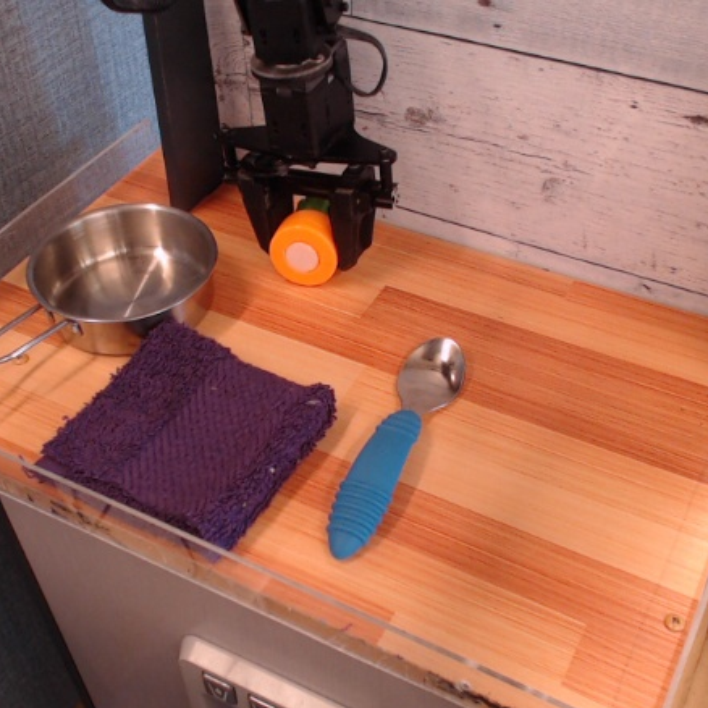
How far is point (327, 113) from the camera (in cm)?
49.3
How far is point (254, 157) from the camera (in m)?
0.52
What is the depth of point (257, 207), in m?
0.53
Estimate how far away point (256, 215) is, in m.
0.53
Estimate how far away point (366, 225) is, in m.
0.54
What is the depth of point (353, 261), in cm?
52.7
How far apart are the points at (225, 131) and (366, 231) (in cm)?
9.1
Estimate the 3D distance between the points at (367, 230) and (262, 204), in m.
0.06
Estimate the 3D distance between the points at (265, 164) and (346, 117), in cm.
5.0
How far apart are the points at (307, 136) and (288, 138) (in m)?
0.01
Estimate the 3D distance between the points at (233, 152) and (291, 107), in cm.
6.0
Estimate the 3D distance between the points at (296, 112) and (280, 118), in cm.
1.1
